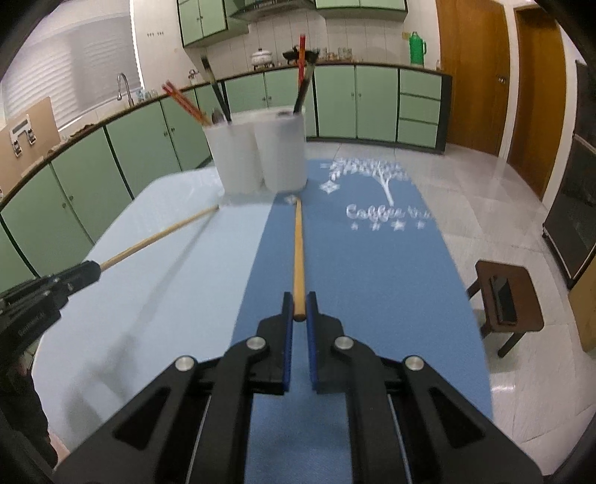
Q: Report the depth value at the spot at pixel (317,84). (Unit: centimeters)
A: 164.9 cm
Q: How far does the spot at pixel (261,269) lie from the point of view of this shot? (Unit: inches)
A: 9.5 in
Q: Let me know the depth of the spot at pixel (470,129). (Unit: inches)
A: 70.0 in
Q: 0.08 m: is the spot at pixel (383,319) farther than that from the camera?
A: Yes
